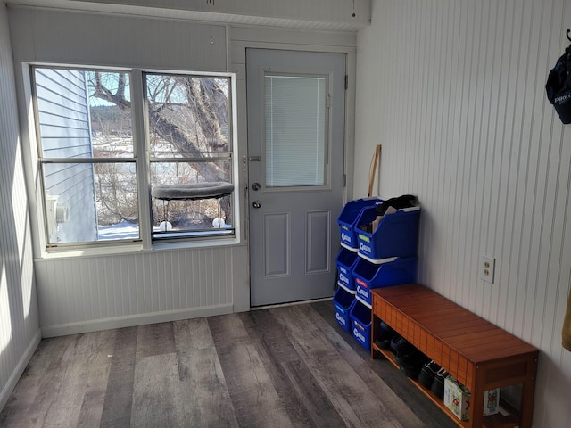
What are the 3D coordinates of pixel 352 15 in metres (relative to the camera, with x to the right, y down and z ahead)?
(0.50, -1.48, 3.17)

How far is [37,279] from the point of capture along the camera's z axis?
9.89 feet

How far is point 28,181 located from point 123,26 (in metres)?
1.26

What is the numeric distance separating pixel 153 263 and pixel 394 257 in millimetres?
1802

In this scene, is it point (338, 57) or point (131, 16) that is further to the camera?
point (338, 57)

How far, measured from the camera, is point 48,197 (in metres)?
3.05

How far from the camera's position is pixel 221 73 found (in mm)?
3221

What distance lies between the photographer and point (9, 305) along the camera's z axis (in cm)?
249

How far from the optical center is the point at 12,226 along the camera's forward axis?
8.46 ft

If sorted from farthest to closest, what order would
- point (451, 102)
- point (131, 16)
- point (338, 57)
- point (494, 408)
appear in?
point (338, 57) > point (131, 16) > point (451, 102) > point (494, 408)

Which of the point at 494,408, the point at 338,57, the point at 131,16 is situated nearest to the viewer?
the point at 494,408

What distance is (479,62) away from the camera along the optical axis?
218cm

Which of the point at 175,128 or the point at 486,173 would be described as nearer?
the point at 486,173

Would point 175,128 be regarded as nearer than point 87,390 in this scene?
No

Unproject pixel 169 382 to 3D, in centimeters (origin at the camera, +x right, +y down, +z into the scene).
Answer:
(-69, 100, 252)

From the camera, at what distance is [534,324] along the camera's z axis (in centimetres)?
194

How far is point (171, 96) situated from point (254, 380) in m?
2.12

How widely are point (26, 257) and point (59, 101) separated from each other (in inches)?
43.6

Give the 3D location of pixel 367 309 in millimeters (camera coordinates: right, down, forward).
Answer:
(583, 685, 3031)

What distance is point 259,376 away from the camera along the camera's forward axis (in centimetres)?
257

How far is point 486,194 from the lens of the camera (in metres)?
2.18

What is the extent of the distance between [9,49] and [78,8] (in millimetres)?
509

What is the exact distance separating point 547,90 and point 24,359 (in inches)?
127
